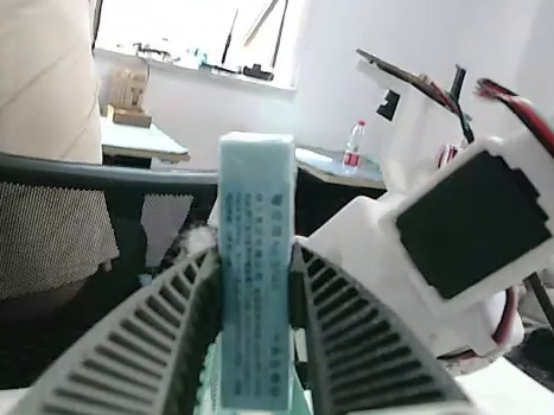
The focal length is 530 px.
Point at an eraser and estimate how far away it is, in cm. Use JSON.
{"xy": [258, 224], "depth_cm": 12.7}
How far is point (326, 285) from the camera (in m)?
0.112
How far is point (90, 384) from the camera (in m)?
0.086
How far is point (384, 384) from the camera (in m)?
0.087
